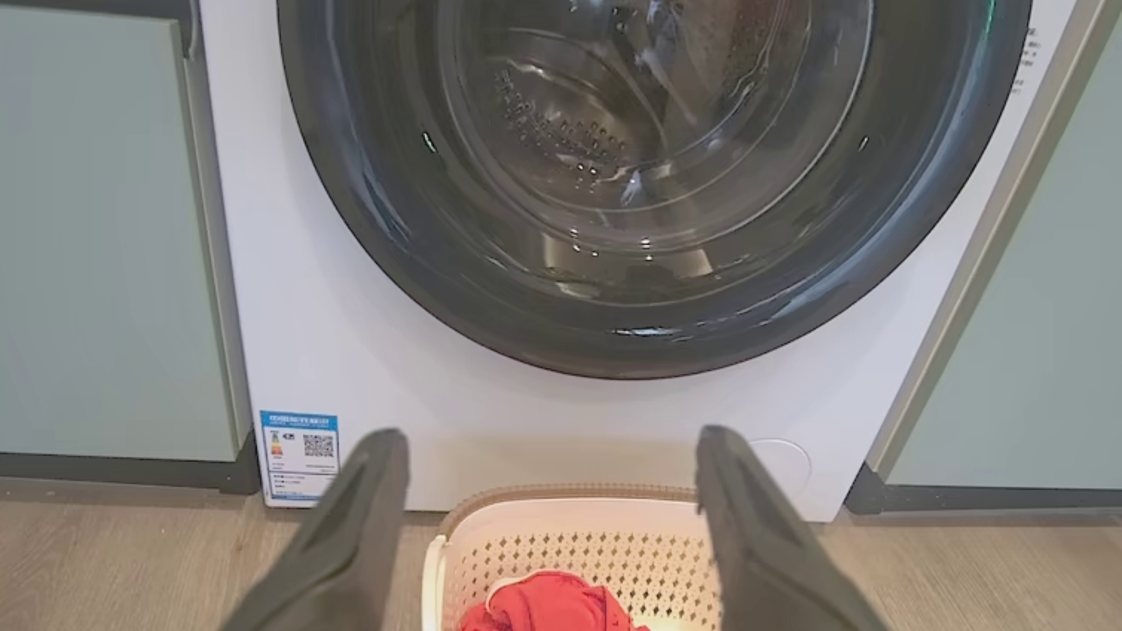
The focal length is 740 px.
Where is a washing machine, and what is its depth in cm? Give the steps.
Position in the image: (627, 82)
Edge pixels: (222, 185), (993, 185)
Span in the image = 993 - 222 = 771 px
Actual span ≈ 59.4 cm
Depth = focal length × actual span / span in the image = 740 × 59.4 / 771 = 57.0 cm
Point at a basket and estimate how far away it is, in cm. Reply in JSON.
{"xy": [620, 535], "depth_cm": 64.2}
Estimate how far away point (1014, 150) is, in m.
0.585
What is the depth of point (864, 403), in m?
0.707
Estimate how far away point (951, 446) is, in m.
0.763
